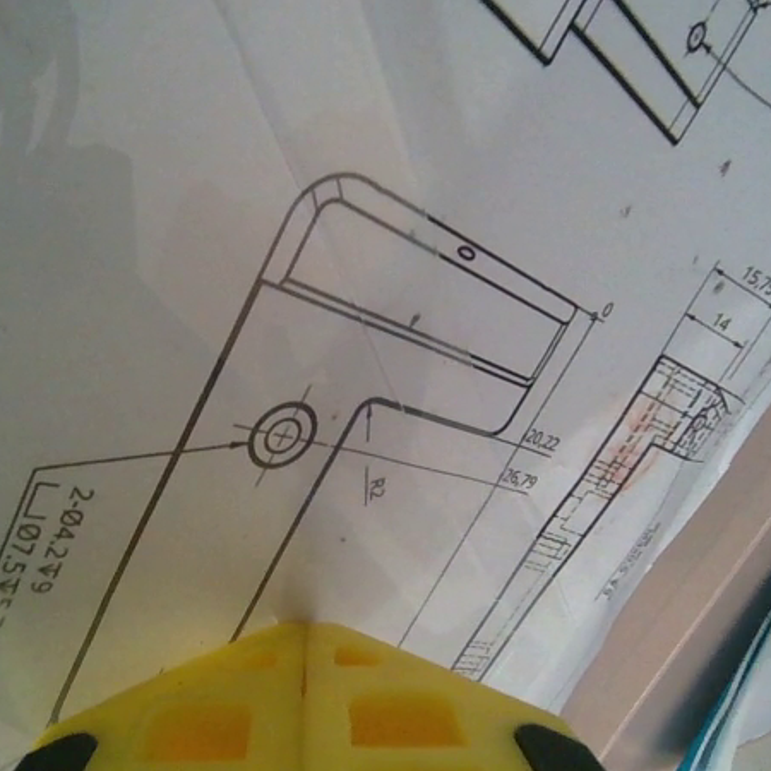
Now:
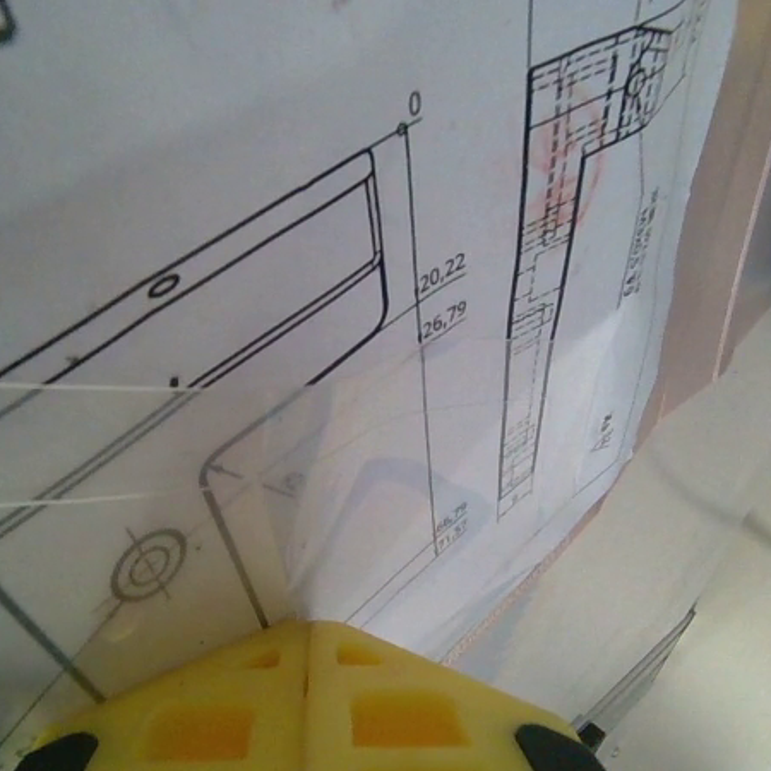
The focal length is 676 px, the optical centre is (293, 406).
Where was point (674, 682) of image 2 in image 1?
out of view
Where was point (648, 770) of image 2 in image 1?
out of view
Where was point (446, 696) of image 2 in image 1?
on the gripper
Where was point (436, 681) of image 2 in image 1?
on the gripper
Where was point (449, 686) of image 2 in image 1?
on the gripper
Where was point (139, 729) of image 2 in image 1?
on the gripper
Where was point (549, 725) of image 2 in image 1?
on the gripper
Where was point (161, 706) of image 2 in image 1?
on the gripper
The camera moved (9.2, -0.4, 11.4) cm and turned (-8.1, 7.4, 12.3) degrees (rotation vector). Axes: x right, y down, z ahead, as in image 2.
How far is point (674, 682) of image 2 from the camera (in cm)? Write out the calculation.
Match in image 1: out of view, so can't triangulate
Estimated depth ≈ 57.4 cm
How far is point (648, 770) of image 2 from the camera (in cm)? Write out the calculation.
Match in image 1: out of view, so can't triangulate
Estimated depth ≈ 59.3 cm
